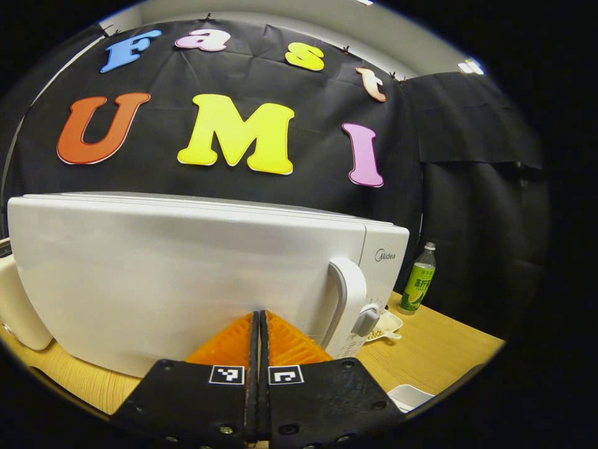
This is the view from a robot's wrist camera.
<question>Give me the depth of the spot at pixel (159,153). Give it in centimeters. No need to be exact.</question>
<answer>43 cm.</answer>
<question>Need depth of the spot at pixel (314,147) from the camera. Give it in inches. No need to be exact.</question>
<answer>25 in.</answer>
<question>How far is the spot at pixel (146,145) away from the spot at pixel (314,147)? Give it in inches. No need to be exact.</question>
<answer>21 in.</answer>
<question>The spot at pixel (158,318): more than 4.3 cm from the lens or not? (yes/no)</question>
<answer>Yes.</answer>
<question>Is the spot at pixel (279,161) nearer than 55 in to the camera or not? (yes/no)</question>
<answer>Yes.</answer>
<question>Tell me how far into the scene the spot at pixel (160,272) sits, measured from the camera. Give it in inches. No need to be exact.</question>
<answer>4 in.</answer>
